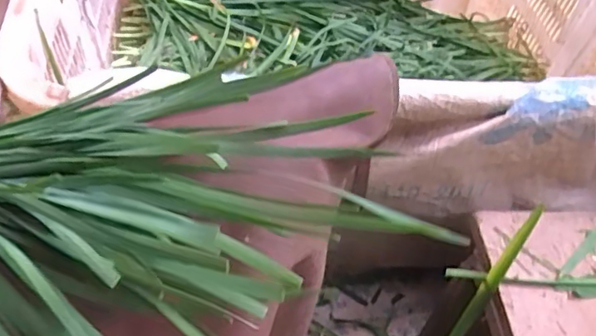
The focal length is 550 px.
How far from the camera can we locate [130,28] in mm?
768

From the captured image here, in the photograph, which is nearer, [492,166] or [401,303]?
[492,166]

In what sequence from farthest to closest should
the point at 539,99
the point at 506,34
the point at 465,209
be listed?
the point at 506,34, the point at 465,209, the point at 539,99

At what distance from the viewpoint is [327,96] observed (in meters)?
0.361

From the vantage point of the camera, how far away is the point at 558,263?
0.464 meters

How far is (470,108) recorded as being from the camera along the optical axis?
0.453 m

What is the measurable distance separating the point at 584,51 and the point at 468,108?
0.371 m

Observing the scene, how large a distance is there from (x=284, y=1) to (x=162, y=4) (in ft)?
0.583

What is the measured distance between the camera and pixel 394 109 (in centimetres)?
38.6

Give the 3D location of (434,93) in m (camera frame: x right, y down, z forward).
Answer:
(0.109, -0.061, 0.443)

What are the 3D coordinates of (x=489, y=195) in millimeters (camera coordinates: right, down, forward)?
(172, 23, 511)

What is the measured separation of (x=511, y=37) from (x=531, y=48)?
0.044 metres

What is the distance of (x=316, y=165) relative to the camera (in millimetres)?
349

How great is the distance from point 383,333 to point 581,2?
0.497 m

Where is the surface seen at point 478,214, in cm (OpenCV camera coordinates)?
(15.3, 3.8, 48.4)

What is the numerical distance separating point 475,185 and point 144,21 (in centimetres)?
51.8

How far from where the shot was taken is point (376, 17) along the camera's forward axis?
0.821 metres

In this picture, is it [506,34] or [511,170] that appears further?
[506,34]

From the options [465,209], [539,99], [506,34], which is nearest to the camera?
[539,99]

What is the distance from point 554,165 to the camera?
49.5 centimetres

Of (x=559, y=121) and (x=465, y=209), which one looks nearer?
(x=559, y=121)

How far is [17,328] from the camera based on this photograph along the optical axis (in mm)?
296

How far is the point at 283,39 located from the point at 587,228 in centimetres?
42.4
